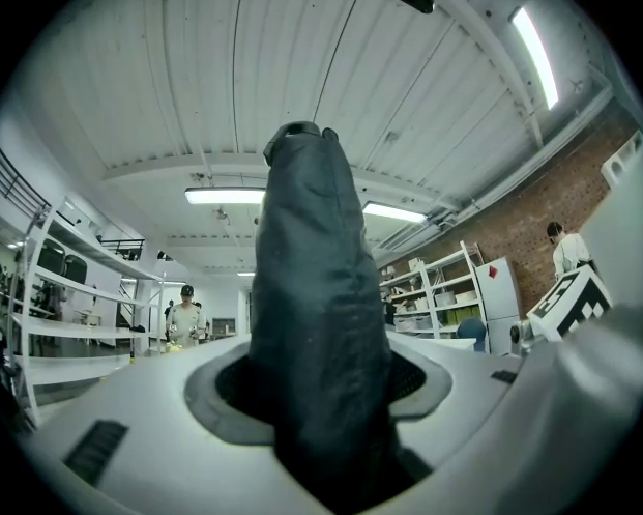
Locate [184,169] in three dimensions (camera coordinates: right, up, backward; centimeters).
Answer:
(-134.7, 87.5, -111.9)

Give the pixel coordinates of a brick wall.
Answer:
(526, 217)

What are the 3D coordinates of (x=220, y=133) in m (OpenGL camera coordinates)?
(-0.949, 1.174, -1.077)

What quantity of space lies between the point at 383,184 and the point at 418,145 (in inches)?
25.25

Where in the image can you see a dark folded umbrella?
(314, 293)

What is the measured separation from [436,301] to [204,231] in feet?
14.62

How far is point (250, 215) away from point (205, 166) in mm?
1157

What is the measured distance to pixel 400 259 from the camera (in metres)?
4.04

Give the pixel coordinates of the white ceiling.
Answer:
[195,86]

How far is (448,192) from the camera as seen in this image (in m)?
2.15

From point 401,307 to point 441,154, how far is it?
3.14 meters

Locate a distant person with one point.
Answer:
[184, 319]

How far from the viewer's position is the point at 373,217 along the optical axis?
2768mm

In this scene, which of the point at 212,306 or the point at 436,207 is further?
the point at 212,306

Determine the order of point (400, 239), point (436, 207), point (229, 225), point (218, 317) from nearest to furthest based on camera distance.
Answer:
point (229, 225) < point (436, 207) < point (400, 239) < point (218, 317)

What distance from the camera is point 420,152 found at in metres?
1.50

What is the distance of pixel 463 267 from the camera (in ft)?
8.14

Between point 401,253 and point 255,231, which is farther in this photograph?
point 401,253

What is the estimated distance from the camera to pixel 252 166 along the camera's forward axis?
1312mm

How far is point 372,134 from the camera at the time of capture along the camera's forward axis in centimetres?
132.0

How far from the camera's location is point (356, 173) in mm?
1665
